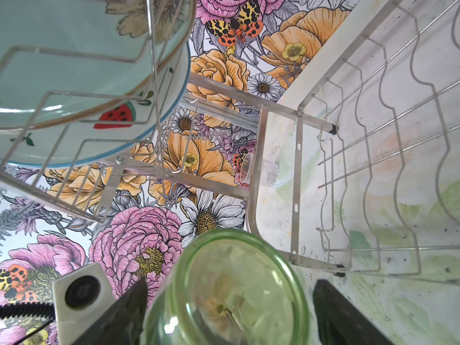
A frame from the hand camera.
the white plate seen at (x=29, y=148) lateral offset from jaws (mm; positive means right): -155
TCP to the white plate seen at (x=29, y=148) along tool axis (mm): 89
